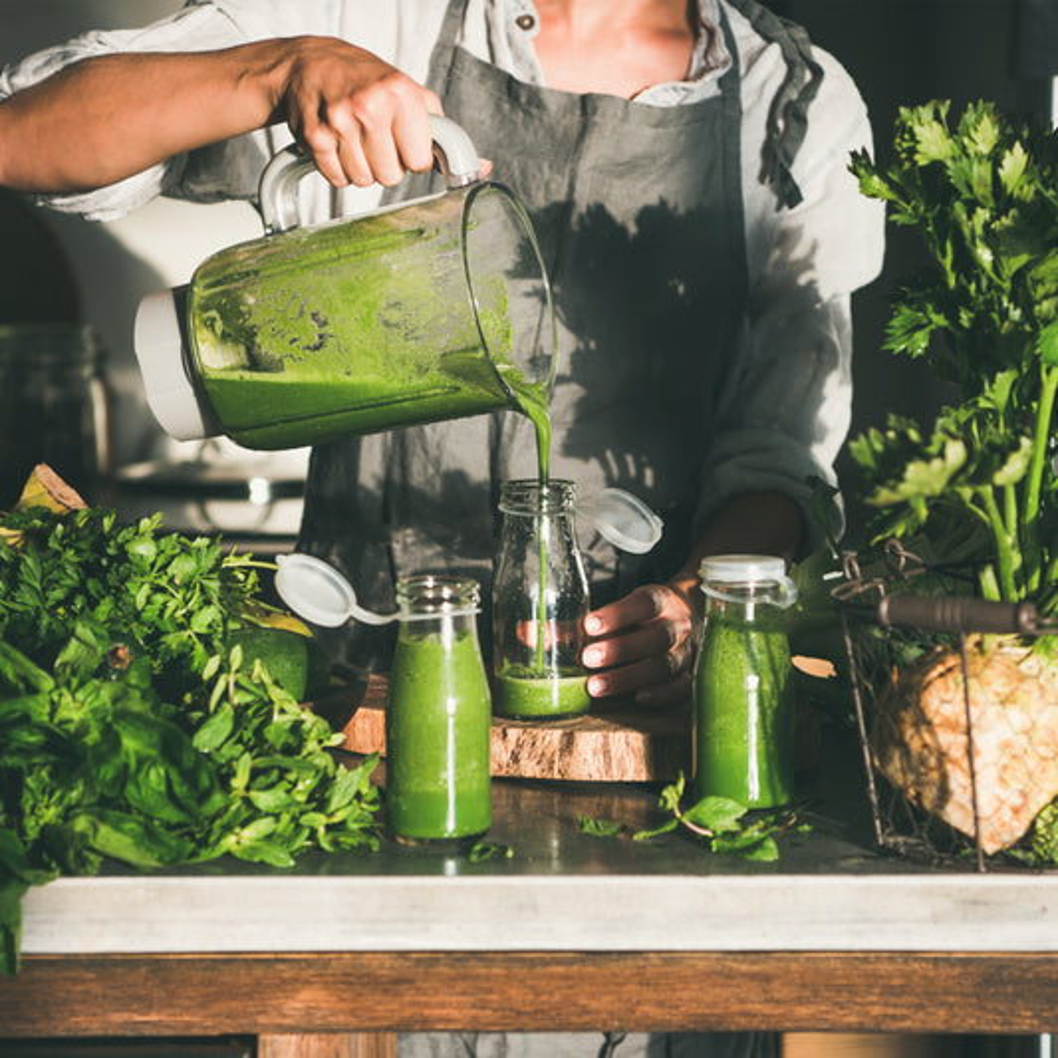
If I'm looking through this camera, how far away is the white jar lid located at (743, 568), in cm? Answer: The depth is 113.3 cm.
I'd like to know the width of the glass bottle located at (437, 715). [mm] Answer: It's about 59 mm across.
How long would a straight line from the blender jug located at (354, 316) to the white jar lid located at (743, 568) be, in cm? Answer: Looks like 29.7 cm.
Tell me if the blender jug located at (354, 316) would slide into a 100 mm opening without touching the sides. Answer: no
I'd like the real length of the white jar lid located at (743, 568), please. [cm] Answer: Around 4.9 cm, longest side.
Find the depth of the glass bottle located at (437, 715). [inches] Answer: I'd estimate 43.4 in.
